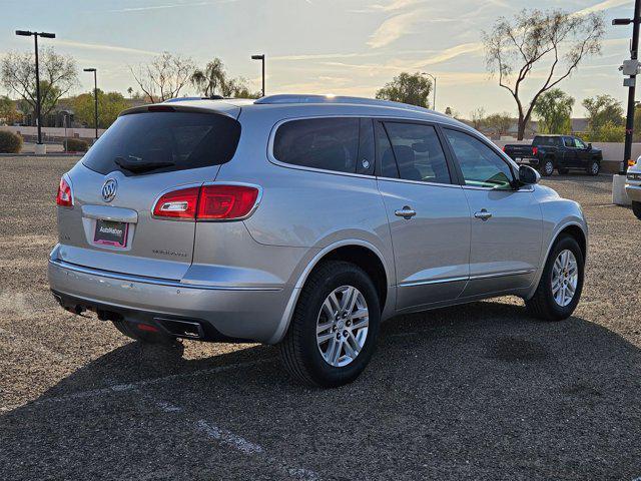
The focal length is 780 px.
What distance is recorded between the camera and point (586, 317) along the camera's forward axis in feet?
23.5

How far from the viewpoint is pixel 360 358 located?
199 inches

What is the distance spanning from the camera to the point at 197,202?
14.3 feet

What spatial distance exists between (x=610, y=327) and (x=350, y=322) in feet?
9.58

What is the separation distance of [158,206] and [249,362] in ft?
5.09

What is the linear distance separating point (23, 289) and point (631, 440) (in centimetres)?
586

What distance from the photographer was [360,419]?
14.4 feet

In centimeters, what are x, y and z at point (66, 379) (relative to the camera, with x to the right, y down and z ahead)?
(-162, 89, 498)

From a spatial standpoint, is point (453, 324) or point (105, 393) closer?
point (105, 393)

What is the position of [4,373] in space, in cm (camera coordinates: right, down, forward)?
(-205, 86, 505)

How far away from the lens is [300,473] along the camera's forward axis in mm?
3652

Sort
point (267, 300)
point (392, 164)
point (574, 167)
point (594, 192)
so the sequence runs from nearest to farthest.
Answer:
point (267, 300) → point (392, 164) → point (594, 192) → point (574, 167)

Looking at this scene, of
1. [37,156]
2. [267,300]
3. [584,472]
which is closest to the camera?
[584,472]

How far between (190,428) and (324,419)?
74cm

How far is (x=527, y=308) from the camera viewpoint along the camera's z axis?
6992 mm

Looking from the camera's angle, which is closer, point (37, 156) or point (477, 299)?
point (477, 299)

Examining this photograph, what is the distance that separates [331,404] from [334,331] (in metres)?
0.48

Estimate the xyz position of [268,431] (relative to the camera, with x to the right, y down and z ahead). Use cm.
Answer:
(-28, 102, 418)

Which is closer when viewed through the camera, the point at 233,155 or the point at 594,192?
the point at 233,155

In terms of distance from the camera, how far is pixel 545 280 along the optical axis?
268 inches

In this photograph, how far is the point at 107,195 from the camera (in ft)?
15.3

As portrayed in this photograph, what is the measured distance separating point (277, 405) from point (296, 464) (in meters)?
0.86

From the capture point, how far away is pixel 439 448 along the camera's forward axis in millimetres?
4000
